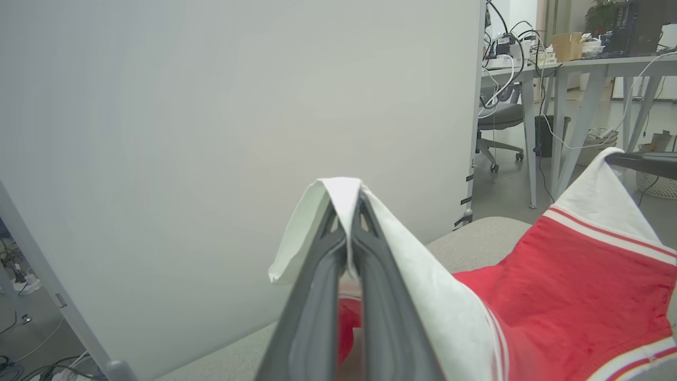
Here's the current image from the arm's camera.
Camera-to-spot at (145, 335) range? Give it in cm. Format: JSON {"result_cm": 61.1}
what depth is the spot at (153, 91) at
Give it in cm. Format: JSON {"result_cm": 48.1}
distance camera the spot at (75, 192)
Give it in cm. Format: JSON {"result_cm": 47.6}
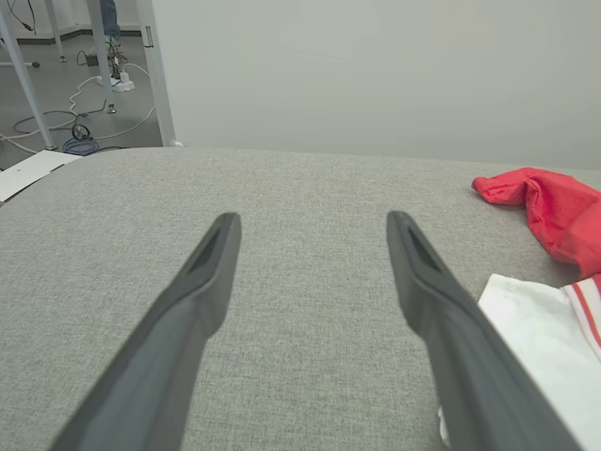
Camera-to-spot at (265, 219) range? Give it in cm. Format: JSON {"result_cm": 32.0}
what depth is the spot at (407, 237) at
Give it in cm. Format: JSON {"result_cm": 9.6}
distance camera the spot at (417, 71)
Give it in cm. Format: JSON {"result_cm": 59.9}
